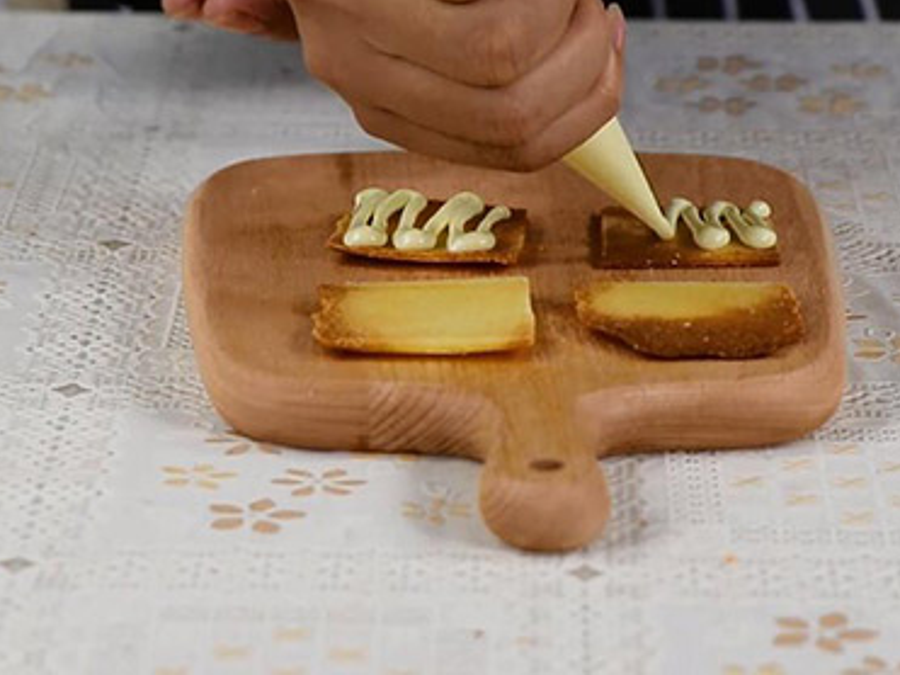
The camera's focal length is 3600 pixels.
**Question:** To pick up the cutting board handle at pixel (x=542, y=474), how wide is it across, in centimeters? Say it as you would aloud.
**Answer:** four centimetres

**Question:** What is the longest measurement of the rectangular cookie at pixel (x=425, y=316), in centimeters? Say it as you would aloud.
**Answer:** seven centimetres

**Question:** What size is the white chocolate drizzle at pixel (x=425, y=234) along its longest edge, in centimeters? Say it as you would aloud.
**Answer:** five centimetres

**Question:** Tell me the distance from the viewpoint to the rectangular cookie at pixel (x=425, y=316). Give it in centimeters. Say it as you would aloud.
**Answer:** one hundred thirteen centimetres

